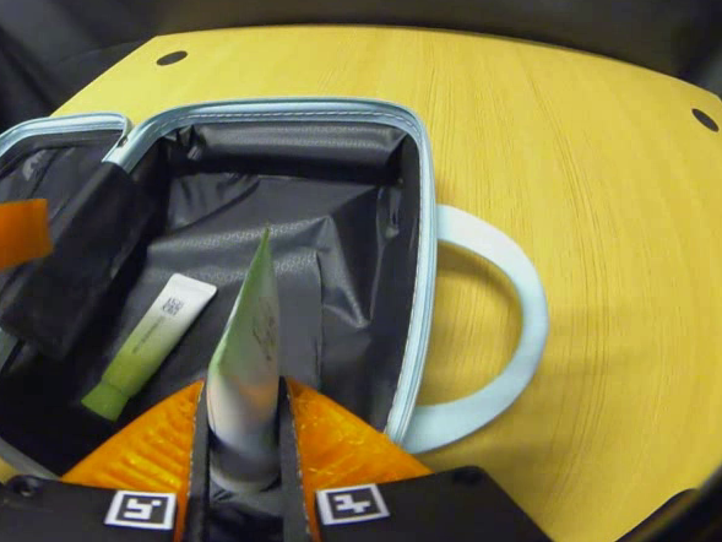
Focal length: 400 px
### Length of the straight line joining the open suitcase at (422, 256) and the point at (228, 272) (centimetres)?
14.9 cm.

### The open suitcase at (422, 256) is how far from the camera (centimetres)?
20.6 cm.

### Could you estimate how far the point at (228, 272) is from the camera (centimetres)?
27.8 cm.

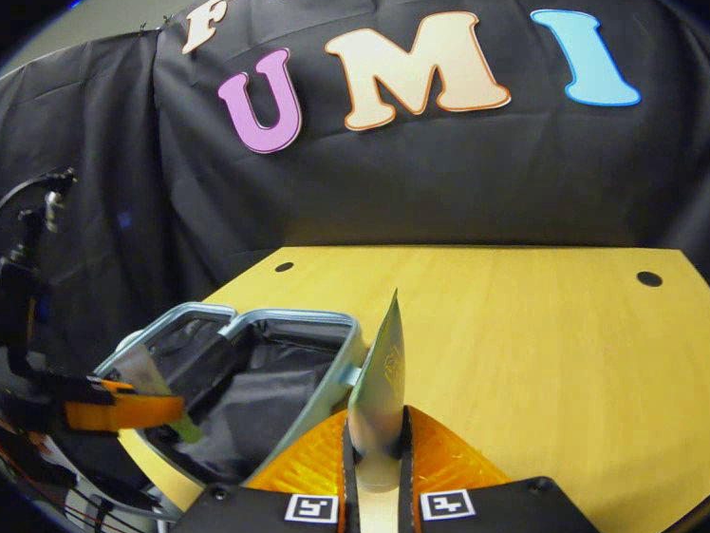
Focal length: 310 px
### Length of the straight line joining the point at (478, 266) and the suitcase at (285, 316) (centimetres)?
39.9 cm.

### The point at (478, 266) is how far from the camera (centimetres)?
59.0 cm.

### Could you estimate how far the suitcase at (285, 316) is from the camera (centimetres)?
45.2 cm.

